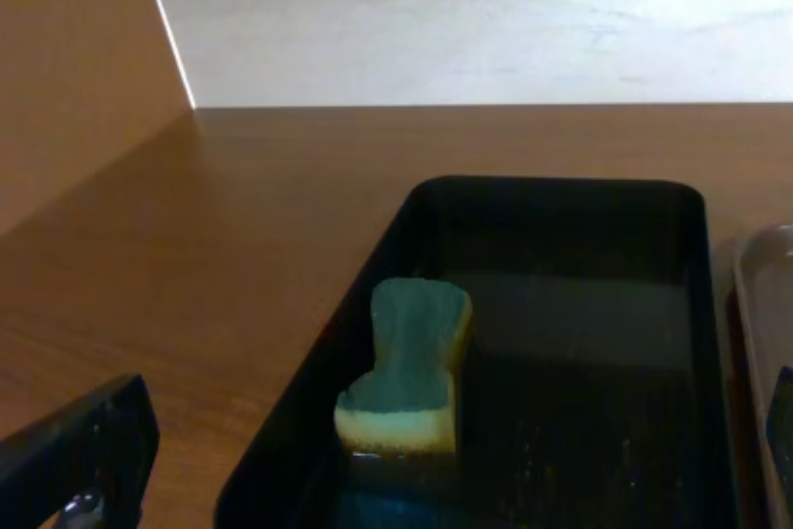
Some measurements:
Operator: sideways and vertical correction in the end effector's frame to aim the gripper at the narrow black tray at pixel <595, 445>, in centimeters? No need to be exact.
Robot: It's 6 centimeters right and 16 centimeters down.
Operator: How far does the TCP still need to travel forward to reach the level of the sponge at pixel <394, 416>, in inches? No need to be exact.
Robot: Around 5 inches forward.
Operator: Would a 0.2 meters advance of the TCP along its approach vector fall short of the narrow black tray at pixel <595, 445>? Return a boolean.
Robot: false
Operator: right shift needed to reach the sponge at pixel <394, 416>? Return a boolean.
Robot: false
